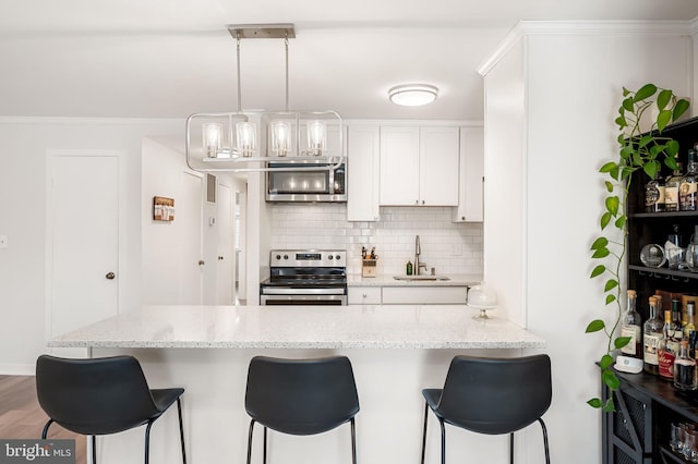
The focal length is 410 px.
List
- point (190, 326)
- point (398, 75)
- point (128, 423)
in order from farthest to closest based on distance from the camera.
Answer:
point (398, 75), point (190, 326), point (128, 423)

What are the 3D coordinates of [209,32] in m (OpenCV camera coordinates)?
(-0.73, -1.04, 2.12)

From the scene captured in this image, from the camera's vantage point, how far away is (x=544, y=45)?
6.66ft

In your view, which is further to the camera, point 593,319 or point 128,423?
point 593,319

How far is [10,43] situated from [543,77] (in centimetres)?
287

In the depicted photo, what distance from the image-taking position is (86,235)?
3834mm

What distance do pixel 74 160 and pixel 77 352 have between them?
1.81 m

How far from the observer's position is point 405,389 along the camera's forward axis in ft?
6.61

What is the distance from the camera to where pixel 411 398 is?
6.61ft

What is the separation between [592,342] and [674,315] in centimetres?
40

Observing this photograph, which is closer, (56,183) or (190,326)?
(190,326)

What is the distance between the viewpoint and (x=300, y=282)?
3.79 metres

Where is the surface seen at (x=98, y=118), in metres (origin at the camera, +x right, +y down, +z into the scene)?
(-2.34, -1.07, 3.80)

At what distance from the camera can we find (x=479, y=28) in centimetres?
206

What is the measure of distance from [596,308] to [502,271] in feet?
1.56

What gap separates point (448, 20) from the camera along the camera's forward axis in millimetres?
1985

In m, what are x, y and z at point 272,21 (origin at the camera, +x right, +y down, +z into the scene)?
(-0.38, -1.04, 2.00)

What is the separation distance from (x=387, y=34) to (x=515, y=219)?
3.85 feet

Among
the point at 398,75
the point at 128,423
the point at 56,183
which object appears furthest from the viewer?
the point at 56,183

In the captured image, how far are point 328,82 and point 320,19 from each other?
840 millimetres

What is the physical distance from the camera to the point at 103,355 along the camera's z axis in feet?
6.58

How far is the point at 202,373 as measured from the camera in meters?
2.02

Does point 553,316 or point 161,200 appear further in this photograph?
point 161,200
